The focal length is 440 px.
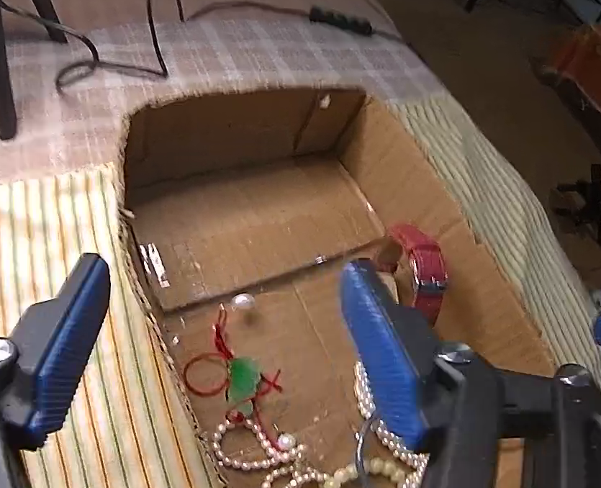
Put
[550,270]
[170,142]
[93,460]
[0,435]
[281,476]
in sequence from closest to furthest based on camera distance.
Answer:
[0,435] < [93,460] < [281,476] < [170,142] < [550,270]

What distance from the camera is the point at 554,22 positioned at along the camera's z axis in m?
2.01

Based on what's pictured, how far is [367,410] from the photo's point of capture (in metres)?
0.22

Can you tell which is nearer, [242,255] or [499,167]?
[242,255]

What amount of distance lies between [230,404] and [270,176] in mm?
146

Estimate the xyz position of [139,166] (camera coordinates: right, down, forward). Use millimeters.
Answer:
(-89, -42, 232)

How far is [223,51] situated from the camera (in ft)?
1.14

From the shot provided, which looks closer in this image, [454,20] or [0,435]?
[0,435]

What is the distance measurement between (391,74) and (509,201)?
0.554 ft

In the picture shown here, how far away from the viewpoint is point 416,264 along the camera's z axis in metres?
0.22

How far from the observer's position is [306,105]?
26.4 centimetres

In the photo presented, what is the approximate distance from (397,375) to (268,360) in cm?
14.8

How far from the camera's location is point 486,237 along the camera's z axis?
33.2cm

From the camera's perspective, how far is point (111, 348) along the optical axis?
0.663 ft

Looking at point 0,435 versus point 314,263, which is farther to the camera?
point 314,263

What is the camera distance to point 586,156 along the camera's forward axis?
48.84 inches

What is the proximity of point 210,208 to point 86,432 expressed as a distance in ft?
0.47

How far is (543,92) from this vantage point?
1.37 m

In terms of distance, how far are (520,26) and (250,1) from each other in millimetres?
1821

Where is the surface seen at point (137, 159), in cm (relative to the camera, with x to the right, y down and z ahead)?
(-8.8, -4.5, 22.7)

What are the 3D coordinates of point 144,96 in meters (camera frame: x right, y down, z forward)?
(-0.111, -0.104, 0.292)

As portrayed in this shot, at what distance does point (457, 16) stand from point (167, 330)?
1.65 metres

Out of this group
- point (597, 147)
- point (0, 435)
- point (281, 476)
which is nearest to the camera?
point (0, 435)
